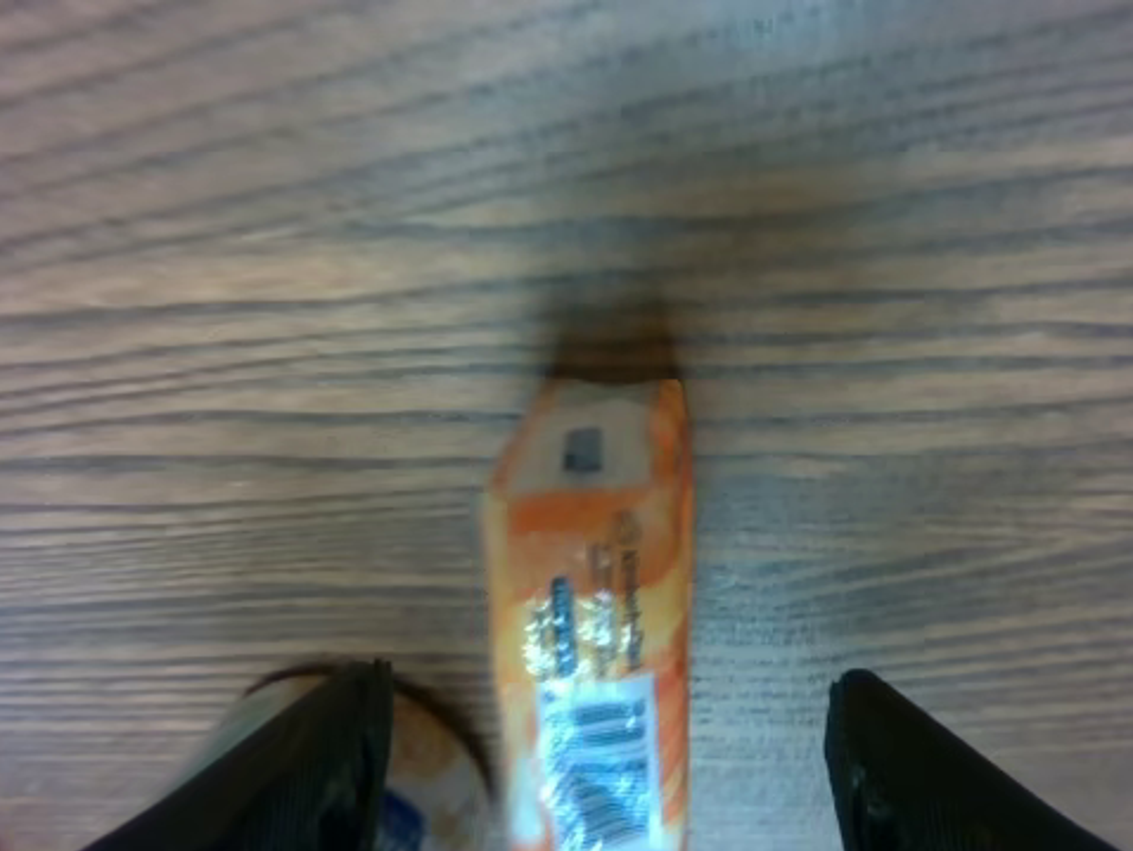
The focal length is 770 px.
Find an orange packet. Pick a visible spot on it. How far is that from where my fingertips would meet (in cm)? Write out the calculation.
Where the fingertips would meet: at (613, 705), depth ≈ 9.5 cm
Orange packet: at (591, 487), depth ≈ 9.7 cm
Ahead = object depth − fingertip depth = 9.7 − 9.5 = 0.2 cm
Right of the fingertips ≈ -0.3 cm
Down from the fingertips ≈ -2.7 cm
Straight-line distance = √(ahead² + right² + down²) = √(0.2² + (-0.3)² + (-2.7)²) = 2.7 cm
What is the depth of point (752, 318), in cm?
13.5
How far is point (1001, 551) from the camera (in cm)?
14.4
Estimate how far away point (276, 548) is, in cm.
16.1
